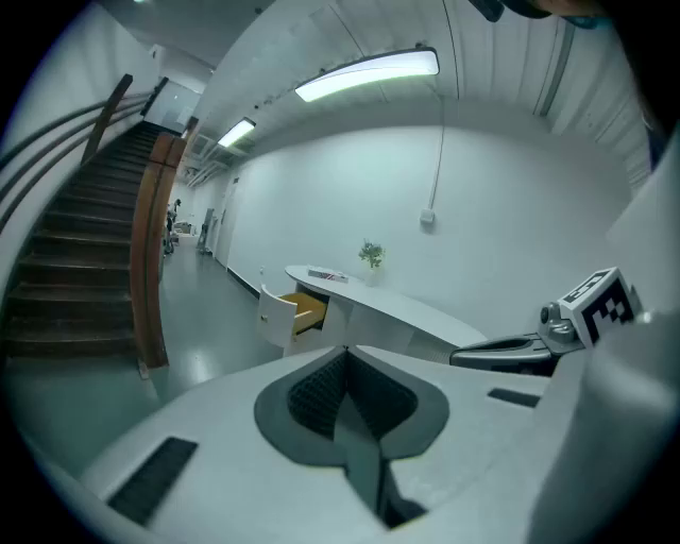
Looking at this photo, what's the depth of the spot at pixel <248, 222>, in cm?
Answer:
About 228.8 centimetres.
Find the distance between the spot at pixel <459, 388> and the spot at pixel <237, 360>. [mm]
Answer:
About 1367 millimetres.
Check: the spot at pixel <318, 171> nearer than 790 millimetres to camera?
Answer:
No.
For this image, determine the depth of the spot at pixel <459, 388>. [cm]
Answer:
About 4.6 centimetres.
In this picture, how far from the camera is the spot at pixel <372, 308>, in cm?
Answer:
About 66.9 centimetres.
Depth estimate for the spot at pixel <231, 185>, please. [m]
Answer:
About 2.894 metres.
